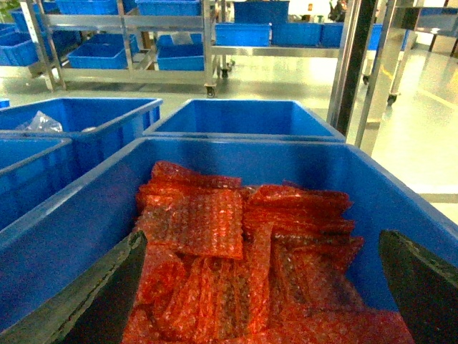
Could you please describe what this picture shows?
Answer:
A blue bin holding red bubble-wrap packets sits in front of other blue bins, with metal racks of more blue containers behind, and dark gripper fingers show at the left and right edges.
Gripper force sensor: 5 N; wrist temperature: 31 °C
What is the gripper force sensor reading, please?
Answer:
5 N
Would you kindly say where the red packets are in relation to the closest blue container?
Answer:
The red packets are inside the closest blue container.
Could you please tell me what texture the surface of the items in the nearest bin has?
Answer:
Bumpy, like bubble wrap
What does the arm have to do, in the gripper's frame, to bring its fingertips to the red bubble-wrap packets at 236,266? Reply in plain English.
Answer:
Head 9 mm left, 161 mm down and 138 mm forward.
